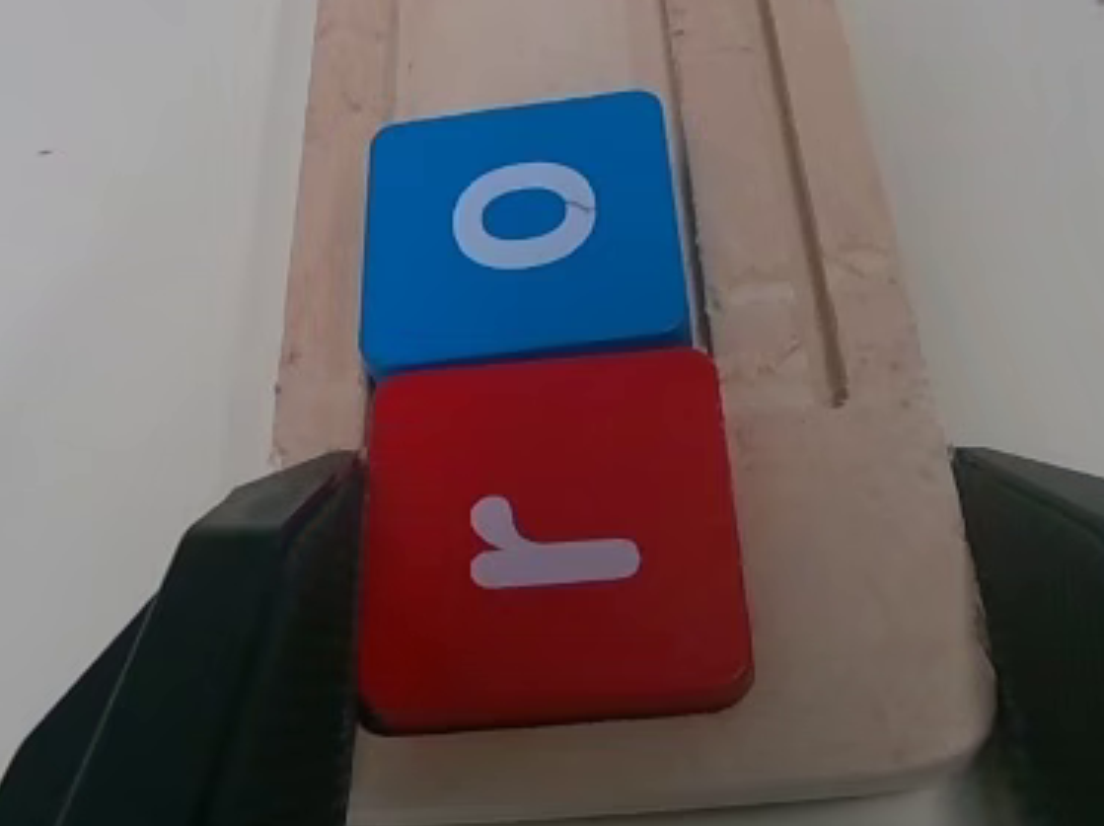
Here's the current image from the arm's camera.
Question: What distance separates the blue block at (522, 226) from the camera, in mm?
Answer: approximately 115 millimetres

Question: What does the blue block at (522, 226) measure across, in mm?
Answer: approximately 31 millimetres

